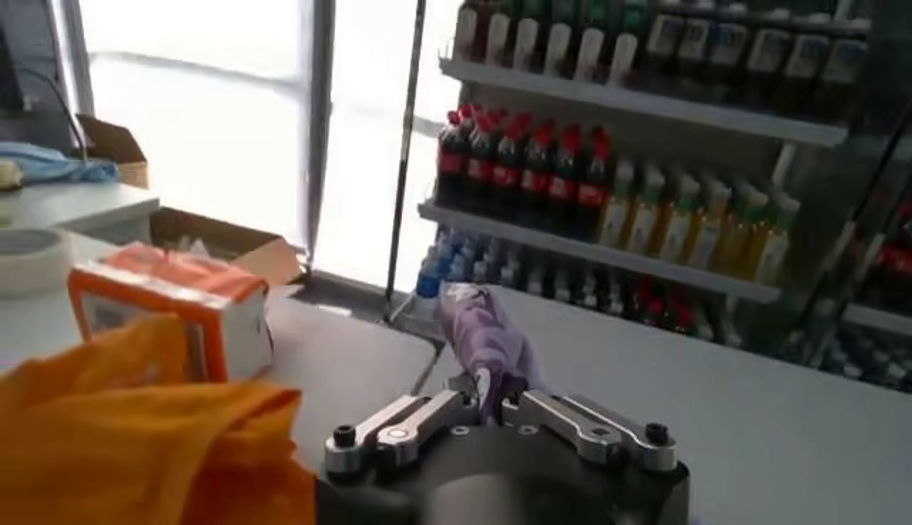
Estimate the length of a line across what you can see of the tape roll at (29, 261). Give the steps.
Physical size ≈ 7.6 cm
Opposite edges: (36, 228), (36, 293)
Size in the image = 293 - 228 = 65 px
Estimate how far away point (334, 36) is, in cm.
181.0
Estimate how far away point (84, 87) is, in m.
2.185
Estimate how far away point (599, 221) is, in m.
1.163
